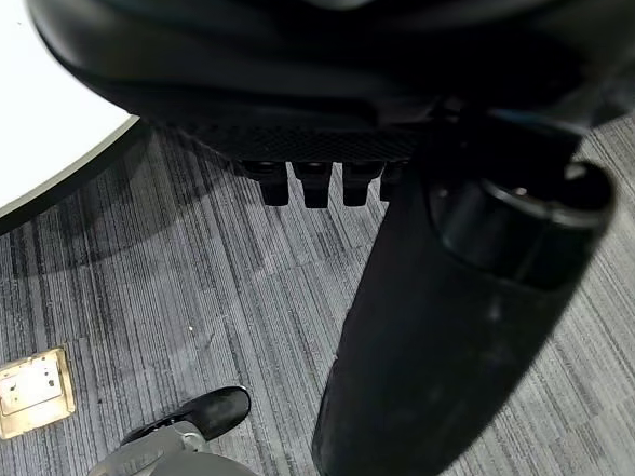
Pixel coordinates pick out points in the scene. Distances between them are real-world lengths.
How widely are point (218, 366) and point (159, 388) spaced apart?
3.98 inches

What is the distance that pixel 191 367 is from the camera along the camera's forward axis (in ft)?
1.953

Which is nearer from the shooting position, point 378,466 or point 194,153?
point 378,466

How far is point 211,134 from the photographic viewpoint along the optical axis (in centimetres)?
7.2

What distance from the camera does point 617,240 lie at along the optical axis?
774mm

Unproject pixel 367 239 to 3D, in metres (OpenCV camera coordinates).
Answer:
(0.115, 0.004, 0.726)

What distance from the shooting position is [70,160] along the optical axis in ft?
1.040

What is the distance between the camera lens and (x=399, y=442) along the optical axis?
6.7cm

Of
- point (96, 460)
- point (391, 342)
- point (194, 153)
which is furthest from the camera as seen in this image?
point (194, 153)

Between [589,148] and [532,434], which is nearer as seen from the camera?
[532,434]

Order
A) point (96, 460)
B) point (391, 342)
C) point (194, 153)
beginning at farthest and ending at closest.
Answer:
point (194, 153), point (96, 460), point (391, 342)

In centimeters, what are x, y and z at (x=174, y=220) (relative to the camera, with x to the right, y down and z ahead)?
(-29.4, -3.5, 69.9)

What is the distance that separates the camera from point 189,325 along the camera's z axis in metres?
0.622

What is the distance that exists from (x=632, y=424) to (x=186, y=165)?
1082 mm

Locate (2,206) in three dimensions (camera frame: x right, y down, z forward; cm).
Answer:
(-27.1, -2.7, 29.7)

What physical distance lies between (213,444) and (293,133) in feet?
2.072

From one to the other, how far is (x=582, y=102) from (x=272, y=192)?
0.122 m

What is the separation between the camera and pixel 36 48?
0.368 meters

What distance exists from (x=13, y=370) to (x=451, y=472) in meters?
0.774

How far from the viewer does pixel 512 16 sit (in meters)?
0.041

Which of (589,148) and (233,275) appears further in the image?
(589,148)

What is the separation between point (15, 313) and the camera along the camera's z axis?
0.607 metres

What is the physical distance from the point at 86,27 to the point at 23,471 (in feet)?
2.466
